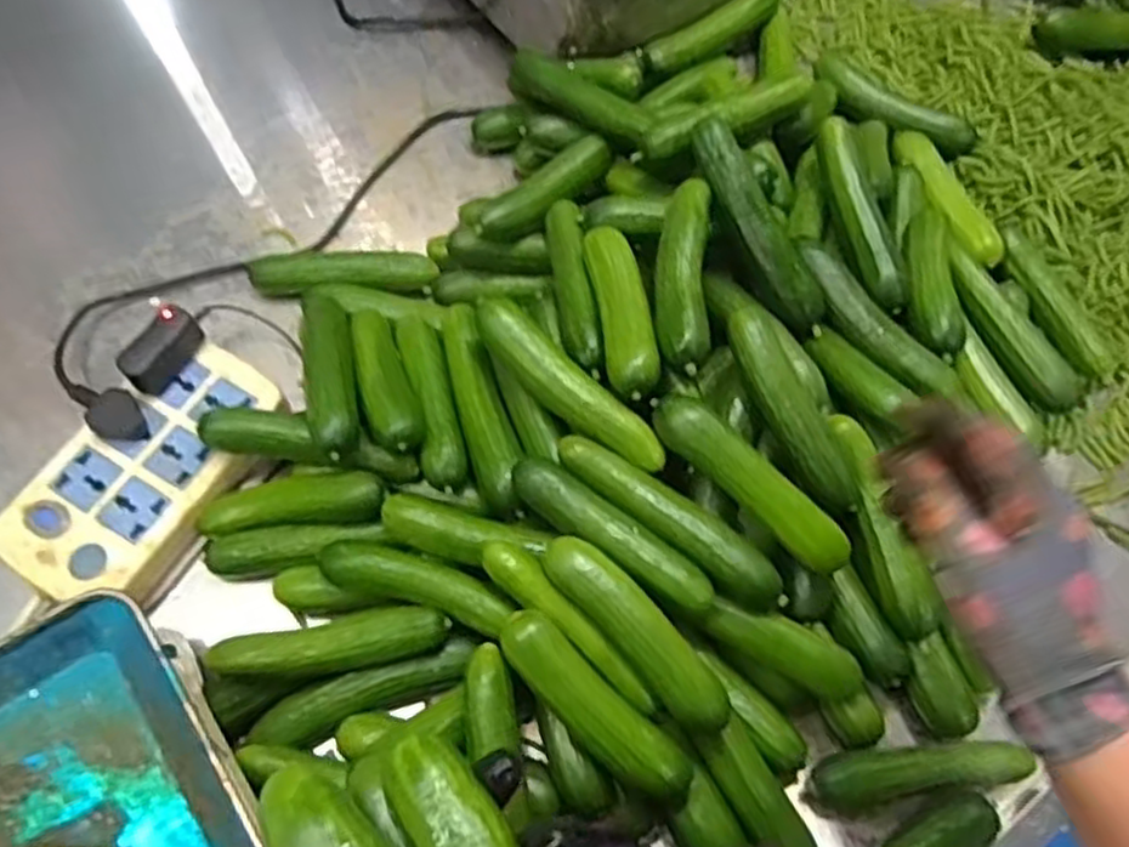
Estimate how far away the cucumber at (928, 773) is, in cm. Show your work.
Endpoints: (804, 797), (1026, 749)
Actual span ≈ 12.9 cm
Span in the image = √((1026 - 804)² + (797 - 749)²) = 227 px
Focal length ≈ 860 px
Depth = focal length · actual span / span in the image = 860 · 12.9 / 227 = 48.9 cm
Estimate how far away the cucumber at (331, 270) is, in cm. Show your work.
Endpoints: (248, 275), (439, 269)
Actual span ≈ 13.9 cm
Span in the image = √((439 - 248)² + (275 - 269)²) = 191 px
Depth = focal length · actual span / span in the image = 860 · 13.9 / 191 = 62.6 cm
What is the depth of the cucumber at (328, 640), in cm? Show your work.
Endpoints: (208, 671), (451, 623)
Actual span ≈ 14.0 cm
Span in the image = √((451 - 208)² + (671 - 623)²) = 248 px
Depth = focal length · actual span / span in the image = 860 · 14.0 / 248 = 48.5 cm
